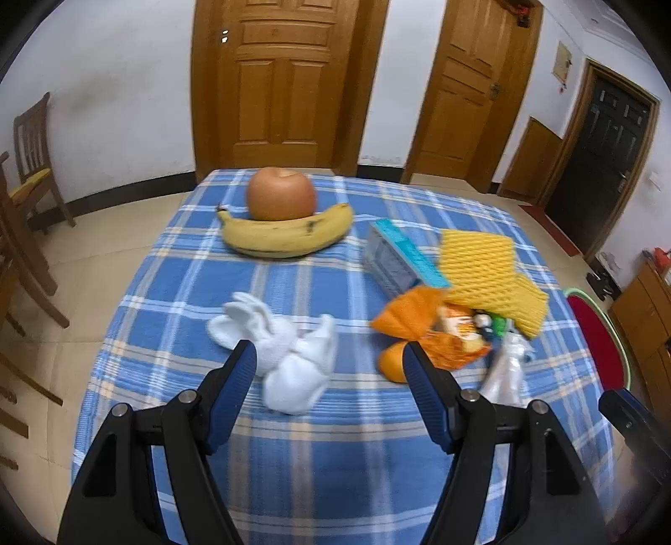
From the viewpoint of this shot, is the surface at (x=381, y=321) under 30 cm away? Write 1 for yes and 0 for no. 1
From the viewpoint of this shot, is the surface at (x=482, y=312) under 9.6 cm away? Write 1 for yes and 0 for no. 0
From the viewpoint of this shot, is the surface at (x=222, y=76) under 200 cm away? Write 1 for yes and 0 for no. 1
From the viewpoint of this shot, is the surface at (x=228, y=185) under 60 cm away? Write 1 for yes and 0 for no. 1
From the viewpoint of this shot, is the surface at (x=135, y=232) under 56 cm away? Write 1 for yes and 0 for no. 0
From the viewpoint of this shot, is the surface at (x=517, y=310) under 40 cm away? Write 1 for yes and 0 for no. 1
